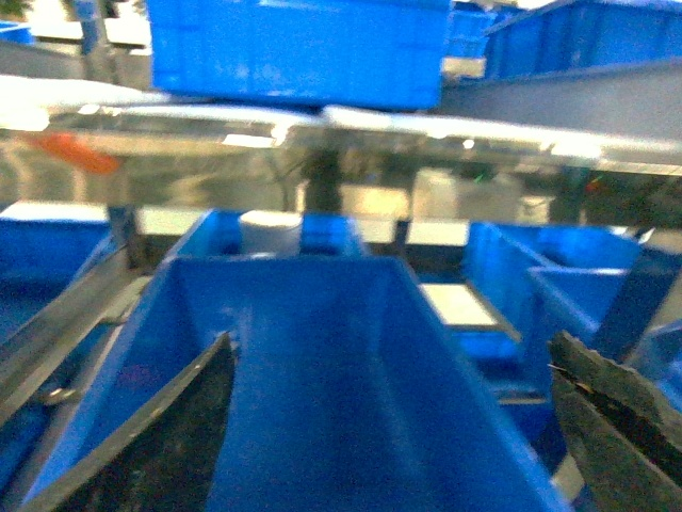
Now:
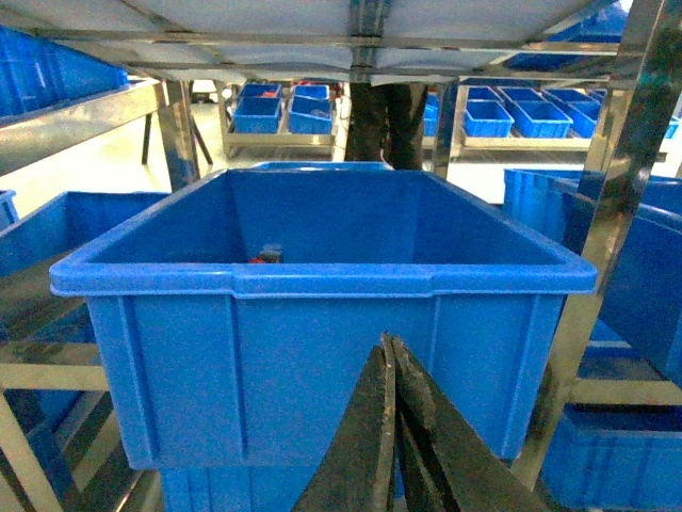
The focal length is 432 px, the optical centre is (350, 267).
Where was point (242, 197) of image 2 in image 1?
[192, 290]
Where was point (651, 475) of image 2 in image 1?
out of view
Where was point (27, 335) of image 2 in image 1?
out of view
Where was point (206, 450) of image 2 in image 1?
out of view
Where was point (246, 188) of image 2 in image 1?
[197, 280]
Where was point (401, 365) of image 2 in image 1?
on the gripper
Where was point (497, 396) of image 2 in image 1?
out of view
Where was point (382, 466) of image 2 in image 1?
on the gripper
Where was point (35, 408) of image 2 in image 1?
out of view
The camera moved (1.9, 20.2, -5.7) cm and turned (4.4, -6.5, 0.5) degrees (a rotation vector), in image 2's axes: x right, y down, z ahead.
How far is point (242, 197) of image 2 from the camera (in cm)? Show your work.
In image 1: (192, 290)
Lens distortion: small
With the camera's turn undone = (192, 290) rotated by (-4.4, 6.5, -0.5) degrees = (245, 323)
Shift in y = 323 - 197 = 126 px
Pixels from centre = 323 - 267 = 56 px
Depth = (focal length × move down - pixels from centre × move ahead) / shift = (432 × 20.2 - 56 × (-5.7)) / 126 = (8726.4 - (-319.2)) / 126 = 9045.6 / 126 = 71.8 cm
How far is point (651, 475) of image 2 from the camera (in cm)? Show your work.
In image 1: out of view, so can't triangulate
Depth by eye ≈ 76.8 cm
